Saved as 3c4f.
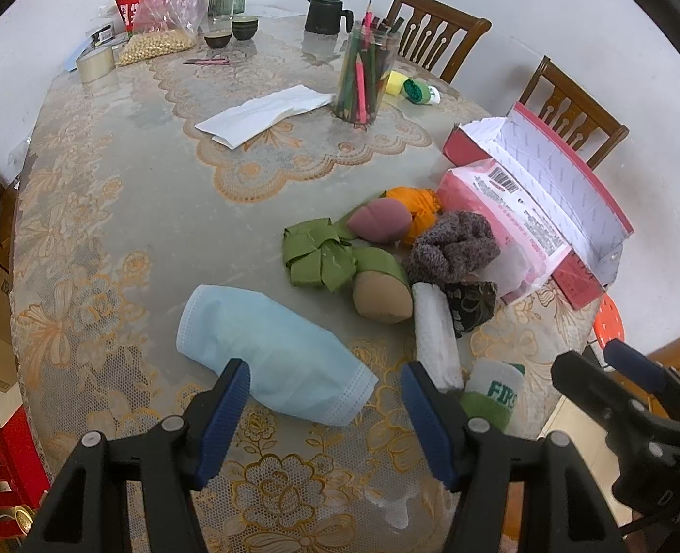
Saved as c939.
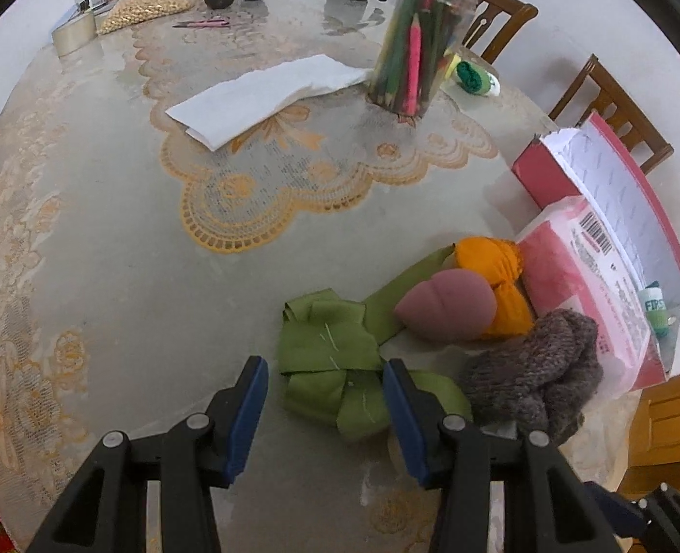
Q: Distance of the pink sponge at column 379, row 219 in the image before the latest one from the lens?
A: 23.7 centimeters.
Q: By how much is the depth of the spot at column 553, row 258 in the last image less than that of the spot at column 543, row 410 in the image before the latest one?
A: 5.9 centimeters.
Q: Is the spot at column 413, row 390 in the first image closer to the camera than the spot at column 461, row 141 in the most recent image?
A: Yep.
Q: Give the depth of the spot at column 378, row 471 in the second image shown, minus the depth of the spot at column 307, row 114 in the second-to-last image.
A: -22.4 centimeters.
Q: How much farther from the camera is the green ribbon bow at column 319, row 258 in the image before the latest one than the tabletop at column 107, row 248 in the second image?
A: 7.6 centimeters.
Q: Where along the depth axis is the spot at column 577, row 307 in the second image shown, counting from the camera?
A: 13.7 centimeters.
